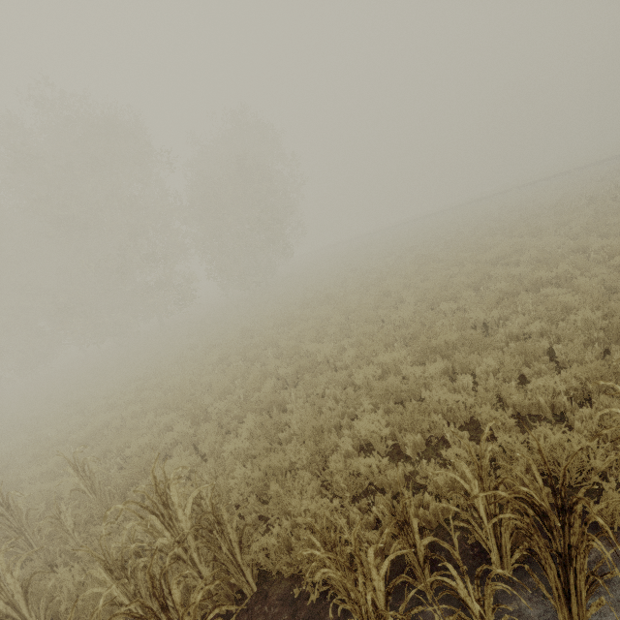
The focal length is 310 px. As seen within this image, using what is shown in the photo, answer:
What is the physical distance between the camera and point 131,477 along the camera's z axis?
22.4 feet

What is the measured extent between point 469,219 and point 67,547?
29.9 m

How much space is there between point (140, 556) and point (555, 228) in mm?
18262

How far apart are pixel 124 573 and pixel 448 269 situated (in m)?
13.8

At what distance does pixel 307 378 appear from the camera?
786 cm

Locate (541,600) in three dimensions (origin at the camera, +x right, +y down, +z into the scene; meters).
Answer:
(2.19, 2.75, 2.94)

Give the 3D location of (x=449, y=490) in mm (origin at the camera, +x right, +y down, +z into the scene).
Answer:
(1864, 2422, 4156)

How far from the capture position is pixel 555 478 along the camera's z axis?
390 cm

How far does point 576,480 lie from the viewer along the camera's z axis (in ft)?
12.0

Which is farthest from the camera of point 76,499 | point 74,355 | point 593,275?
point 74,355

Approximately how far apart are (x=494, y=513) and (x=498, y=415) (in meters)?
1.87

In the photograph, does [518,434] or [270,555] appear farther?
[518,434]

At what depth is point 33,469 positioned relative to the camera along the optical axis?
832cm

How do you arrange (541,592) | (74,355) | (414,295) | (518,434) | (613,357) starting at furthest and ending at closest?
(74,355)
(414,295)
(613,357)
(518,434)
(541,592)

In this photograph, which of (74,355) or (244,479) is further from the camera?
(74,355)

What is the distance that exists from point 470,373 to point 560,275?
16.0ft

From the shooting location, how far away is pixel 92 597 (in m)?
4.04

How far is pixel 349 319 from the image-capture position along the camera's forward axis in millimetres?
12781

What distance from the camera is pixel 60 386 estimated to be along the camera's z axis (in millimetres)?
19531

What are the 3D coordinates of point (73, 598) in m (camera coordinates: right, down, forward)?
(-3.29, 4.00, 4.30)

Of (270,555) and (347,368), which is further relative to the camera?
(347,368)

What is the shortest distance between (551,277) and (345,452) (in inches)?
324
